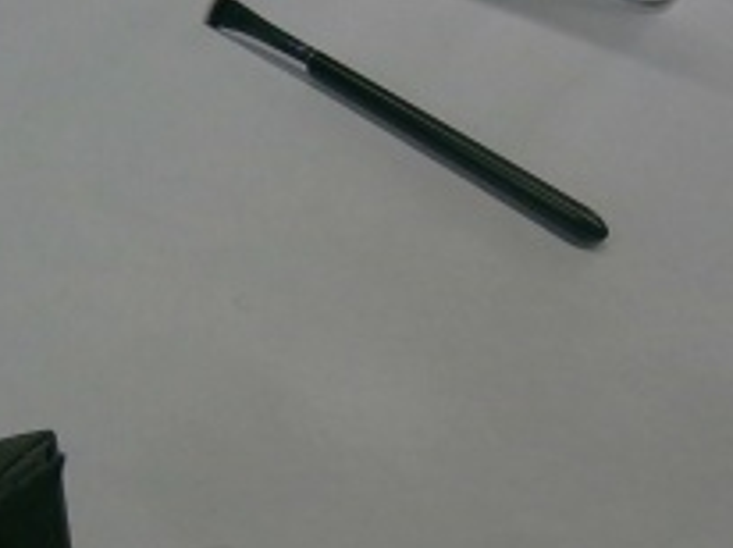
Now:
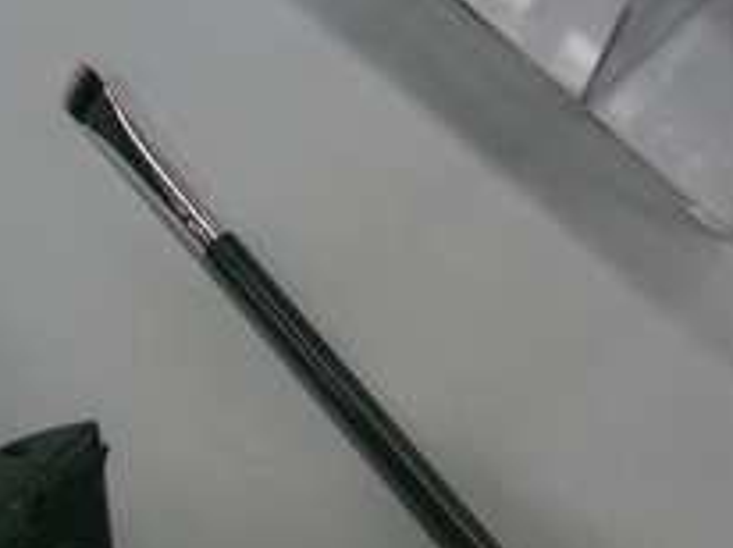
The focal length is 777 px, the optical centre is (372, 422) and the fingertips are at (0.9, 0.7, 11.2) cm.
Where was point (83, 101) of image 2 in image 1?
[218, 12]
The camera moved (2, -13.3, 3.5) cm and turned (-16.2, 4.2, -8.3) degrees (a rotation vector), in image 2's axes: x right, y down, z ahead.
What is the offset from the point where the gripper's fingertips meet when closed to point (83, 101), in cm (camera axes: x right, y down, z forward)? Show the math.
Match in image 1: (218, 12)
Lens distortion: small
Corrected for the turn = (218, 12) rotated by (16.2, -4.2, 8.3) degrees = (209, -369)
Disparity in y = -369 - 101 = -470 px
Pixels from centre = -369 - 422 = -791 px
Depth = (focal length · move down - pixels from centre · move ahead) / disparity = (777 · (-13.3) - (-791) · 3.5) / (-470) = (-10334.1 - (-2768.5)) / (-470) = -7565.6 / (-470) = 16.1 cm
Right of the camera = (x - centre x) · depth / focal length = (83 - 372) · 16.1 / 777 = -6.0 cm
Down from the camera = (y - centre y) · depth / focal length = (101 - 422) · 16.1 / 777 = -6.7 cm
Offset = (right, down, depth) - fingertips = (-6.0, -6.7, 16.1) - (0.9, 0.7, 11.2) = (-6.9, -7.4, 4.9) cm
Would closing now pinch that exact spot? no
